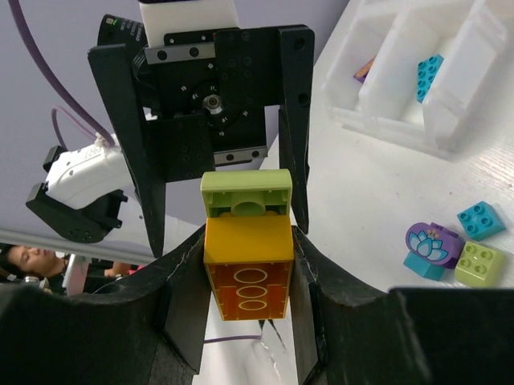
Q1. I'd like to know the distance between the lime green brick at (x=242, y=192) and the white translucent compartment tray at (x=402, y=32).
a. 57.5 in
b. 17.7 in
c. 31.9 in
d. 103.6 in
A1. b

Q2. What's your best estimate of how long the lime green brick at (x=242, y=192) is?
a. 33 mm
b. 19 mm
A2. a

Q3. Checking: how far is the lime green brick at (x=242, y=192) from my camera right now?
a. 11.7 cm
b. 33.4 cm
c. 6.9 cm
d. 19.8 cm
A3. a

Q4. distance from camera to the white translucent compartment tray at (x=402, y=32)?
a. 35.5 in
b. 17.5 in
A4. b

